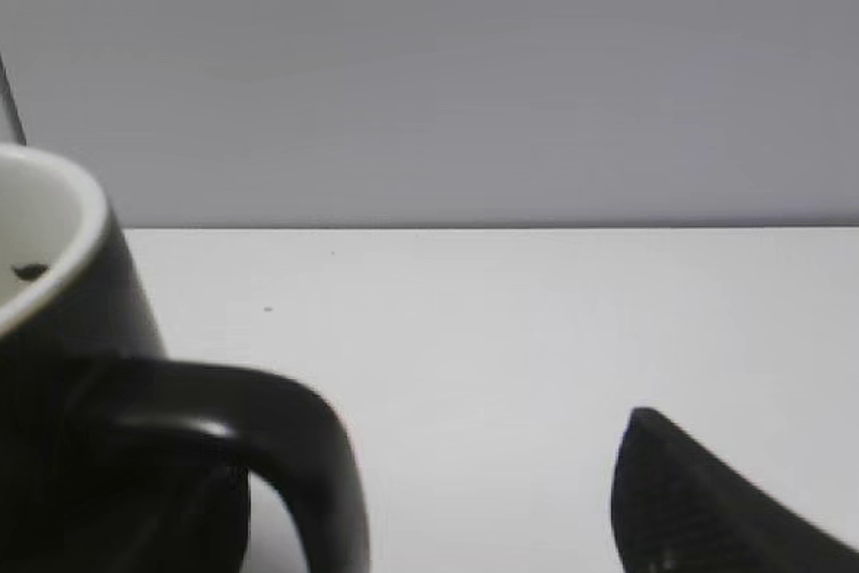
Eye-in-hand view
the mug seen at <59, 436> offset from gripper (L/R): Left: 4.2 cm
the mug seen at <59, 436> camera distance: 7.9 cm
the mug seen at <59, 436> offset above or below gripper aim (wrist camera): Up: 2.9 cm
